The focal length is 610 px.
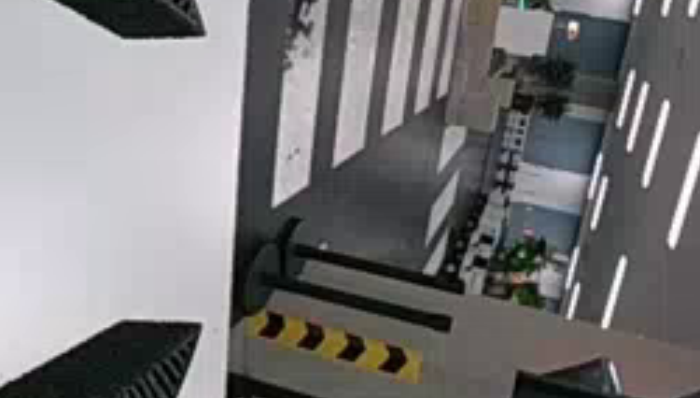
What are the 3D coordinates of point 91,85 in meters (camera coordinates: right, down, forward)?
(-0.199, -0.089, 0.488)

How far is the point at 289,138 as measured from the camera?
2.78 meters

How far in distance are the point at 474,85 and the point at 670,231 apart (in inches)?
108.33

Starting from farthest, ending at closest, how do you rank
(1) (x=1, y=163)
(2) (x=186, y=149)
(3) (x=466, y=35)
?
1. (3) (x=466, y=35)
2. (2) (x=186, y=149)
3. (1) (x=1, y=163)

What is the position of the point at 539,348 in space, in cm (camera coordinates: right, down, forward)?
(89.7, 70.9, 281.9)

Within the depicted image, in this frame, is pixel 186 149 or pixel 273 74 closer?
pixel 186 149

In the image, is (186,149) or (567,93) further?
(567,93)

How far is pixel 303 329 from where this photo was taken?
8.990ft

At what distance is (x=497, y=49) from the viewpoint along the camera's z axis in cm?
879.1

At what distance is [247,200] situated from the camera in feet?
8.35

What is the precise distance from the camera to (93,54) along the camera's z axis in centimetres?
48.5

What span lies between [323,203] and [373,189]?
41.81 inches

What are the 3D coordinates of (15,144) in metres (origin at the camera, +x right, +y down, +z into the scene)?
(-0.227, -0.038, 0.436)

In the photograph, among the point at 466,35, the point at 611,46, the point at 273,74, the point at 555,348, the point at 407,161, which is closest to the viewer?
the point at 273,74

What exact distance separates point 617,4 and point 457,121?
9.20 meters

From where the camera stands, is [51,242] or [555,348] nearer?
[51,242]

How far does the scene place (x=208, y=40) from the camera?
24.69 inches

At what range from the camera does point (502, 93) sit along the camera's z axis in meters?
8.18

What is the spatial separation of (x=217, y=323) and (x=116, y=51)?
15.41 inches

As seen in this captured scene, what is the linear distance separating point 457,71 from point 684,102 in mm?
2852

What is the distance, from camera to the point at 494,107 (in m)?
6.79

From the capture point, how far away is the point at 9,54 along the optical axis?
0.41 m

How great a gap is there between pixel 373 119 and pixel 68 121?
3.59 metres
